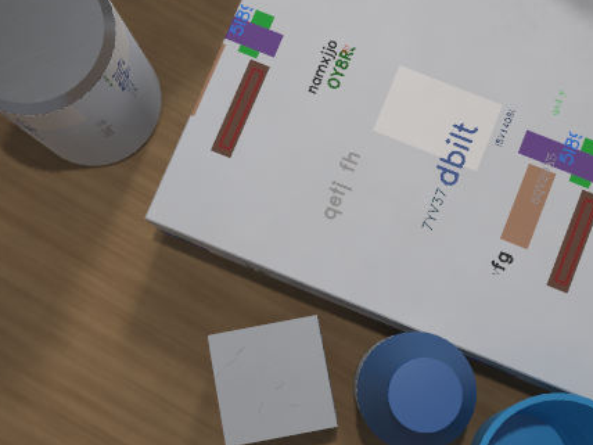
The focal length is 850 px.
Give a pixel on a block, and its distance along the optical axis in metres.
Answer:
(272,381), 0.410 metres

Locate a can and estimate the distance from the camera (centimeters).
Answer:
(57,60), 38.1 centimeters

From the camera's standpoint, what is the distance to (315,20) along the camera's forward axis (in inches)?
17.30

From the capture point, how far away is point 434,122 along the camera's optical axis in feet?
1.404

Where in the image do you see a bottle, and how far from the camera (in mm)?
(416,391), 344 mm

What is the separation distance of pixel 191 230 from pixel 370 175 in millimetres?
93

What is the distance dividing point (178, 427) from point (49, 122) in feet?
0.580

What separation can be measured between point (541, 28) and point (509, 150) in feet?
0.217

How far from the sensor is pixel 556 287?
41.2 centimetres

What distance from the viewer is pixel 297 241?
422 millimetres

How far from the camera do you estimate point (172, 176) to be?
430 mm

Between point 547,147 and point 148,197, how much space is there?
218mm

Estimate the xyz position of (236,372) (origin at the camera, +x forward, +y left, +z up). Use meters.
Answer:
(0.411, 0.029, -0.072)

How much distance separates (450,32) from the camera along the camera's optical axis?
1.427ft

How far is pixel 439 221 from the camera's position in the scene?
420 millimetres

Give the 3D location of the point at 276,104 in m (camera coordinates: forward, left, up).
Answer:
(0.433, 0.010, 0.060)

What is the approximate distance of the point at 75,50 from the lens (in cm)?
38.1
